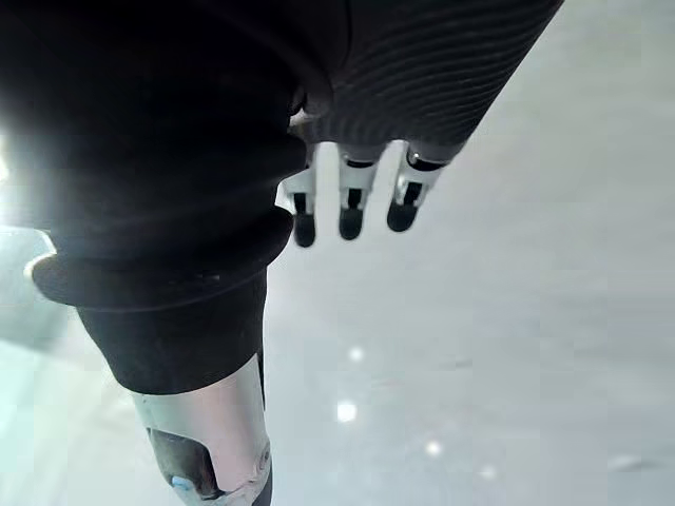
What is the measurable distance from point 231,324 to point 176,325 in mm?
11

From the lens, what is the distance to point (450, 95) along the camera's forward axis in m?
0.068

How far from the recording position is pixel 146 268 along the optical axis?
5.3cm

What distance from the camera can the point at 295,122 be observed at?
0.081 meters

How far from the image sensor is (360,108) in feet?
0.242

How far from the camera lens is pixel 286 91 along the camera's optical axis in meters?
0.052

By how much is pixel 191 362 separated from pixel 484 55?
0.082 metres

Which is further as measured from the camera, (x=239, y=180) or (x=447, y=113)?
(x=447, y=113)

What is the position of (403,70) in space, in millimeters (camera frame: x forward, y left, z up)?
(61, -14, 37)

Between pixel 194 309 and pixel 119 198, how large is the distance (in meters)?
0.024

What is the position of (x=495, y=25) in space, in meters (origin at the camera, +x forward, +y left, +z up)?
(0.056, -0.029, 0.042)

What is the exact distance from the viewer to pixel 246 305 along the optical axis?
6.8cm

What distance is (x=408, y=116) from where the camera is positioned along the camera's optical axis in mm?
76

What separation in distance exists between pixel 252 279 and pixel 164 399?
3.1 cm

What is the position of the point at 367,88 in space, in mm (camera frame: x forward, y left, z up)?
(66, -8, 36)

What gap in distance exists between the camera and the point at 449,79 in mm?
64

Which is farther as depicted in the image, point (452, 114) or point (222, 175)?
point (452, 114)

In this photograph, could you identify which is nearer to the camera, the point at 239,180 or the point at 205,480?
the point at 239,180

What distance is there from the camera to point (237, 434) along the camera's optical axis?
0.075 meters
